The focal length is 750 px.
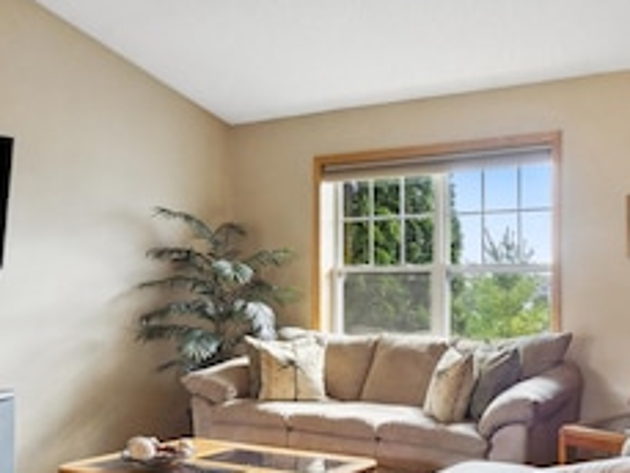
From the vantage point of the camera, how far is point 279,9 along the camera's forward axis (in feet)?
14.6

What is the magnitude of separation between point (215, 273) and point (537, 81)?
2.51 meters

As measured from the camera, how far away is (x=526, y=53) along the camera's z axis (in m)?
4.25

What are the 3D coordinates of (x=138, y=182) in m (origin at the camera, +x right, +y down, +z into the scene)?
(-1.06, -0.32, 5.50)

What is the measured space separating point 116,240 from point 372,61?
2.02 meters

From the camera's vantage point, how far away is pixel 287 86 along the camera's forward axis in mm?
5339

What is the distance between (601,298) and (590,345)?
0.29m

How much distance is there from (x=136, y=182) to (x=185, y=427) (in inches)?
67.0

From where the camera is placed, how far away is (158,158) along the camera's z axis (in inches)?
222

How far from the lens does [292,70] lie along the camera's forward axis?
509 cm

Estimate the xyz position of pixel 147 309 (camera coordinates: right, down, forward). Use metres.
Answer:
(-1.03, 0.52, 5.50)

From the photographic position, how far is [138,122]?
5.53 m

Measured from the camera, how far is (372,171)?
5346mm

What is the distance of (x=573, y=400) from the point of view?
394 centimetres

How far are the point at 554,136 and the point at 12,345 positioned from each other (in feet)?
11.0

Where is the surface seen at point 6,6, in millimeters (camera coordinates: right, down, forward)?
(-1596, -1249, 4945)

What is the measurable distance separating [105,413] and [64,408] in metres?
0.29

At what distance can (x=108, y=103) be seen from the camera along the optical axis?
211 inches
